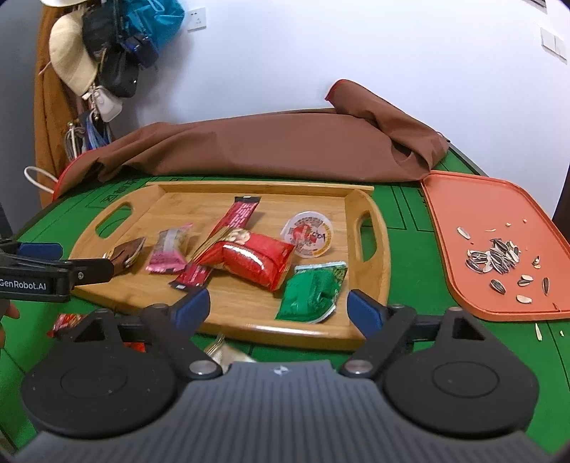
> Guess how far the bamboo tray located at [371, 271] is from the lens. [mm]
223 mm
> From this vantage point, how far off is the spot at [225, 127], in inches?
19.6 in
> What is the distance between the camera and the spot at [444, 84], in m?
0.714 m
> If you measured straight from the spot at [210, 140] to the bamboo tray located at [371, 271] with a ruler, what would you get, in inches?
15.6 in
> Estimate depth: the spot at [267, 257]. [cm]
23.0 cm
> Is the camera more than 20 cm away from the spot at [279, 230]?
yes
